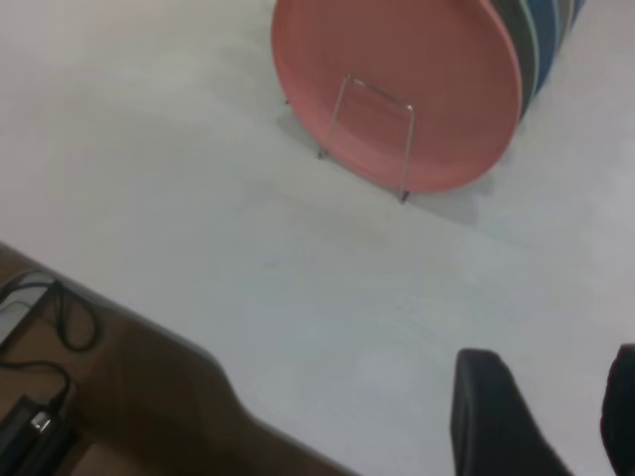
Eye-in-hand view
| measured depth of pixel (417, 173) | 50.1 cm |
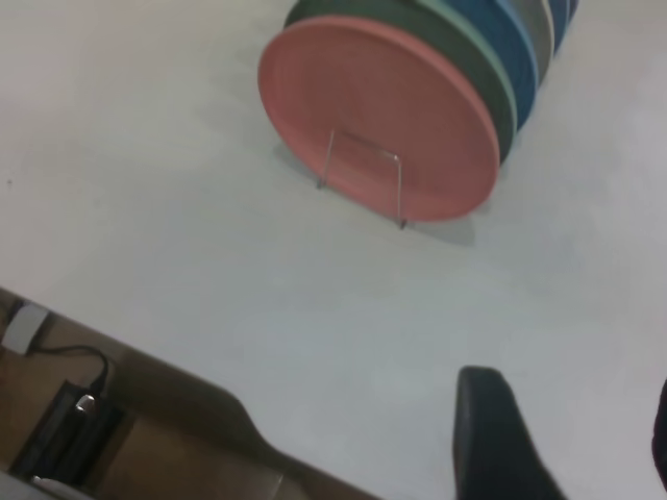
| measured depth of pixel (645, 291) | 53.5 cm |
